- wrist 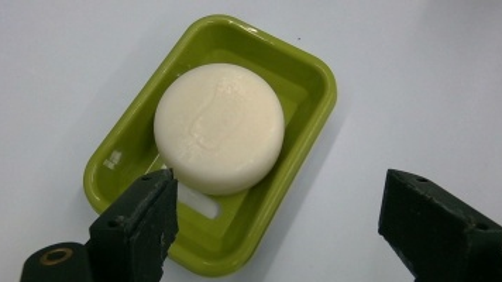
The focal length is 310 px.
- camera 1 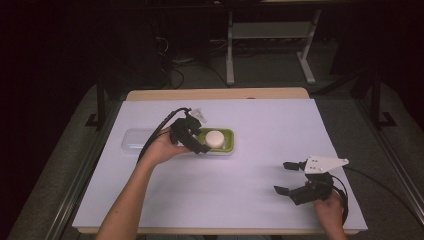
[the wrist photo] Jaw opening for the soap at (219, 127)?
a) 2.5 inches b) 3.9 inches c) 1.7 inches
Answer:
a
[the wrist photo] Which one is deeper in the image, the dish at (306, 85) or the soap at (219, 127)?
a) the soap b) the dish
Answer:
b
